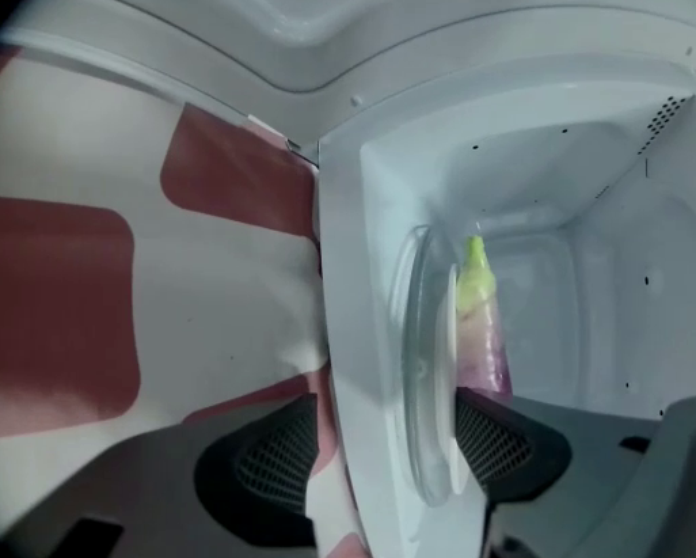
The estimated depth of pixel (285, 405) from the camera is 7.3 cm.
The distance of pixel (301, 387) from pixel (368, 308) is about 5.9 cm.
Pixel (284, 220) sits 10.9 cm from the camera.
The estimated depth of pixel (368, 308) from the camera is 8.3 cm.
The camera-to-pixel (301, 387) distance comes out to 10.2 cm.
